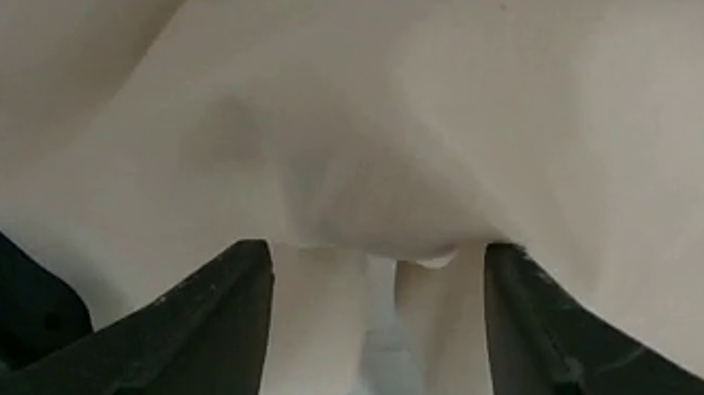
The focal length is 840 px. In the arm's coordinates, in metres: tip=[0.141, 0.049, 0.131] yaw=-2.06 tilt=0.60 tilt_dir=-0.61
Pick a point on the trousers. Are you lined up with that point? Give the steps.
Trousers: pixel (438, 95)
Spot straight below the gripper: (379, 179)
Offset right in the picture ≈ 0.015 m
Offset up in the picture ≈ 0.017 m
Picture right, in the arm's axes = (cos(yaw), sin(yaw)) = (cos(-2.06), sin(-2.06)) = (-0.470, -0.883)
Picture up, in the arm's axes = (-sin(yaw), cos(yaw)) = (0.883, -0.470)
Move = offset right × picture right + offset up × picture up = 0.015 × (-0.470, -0.883) + 0.017 × (0.883, -0.470) = (0.008, -0.021) m
New position = tip + move = (0.141, 0.049) + (0.008, -0.021) = (0.149, 0.028) m
Length of the move = √(0.008² + (-0.021)²) = 0.022 m
Lined up (within 0.02 m)? 0.022 ≥ 0.02, so no
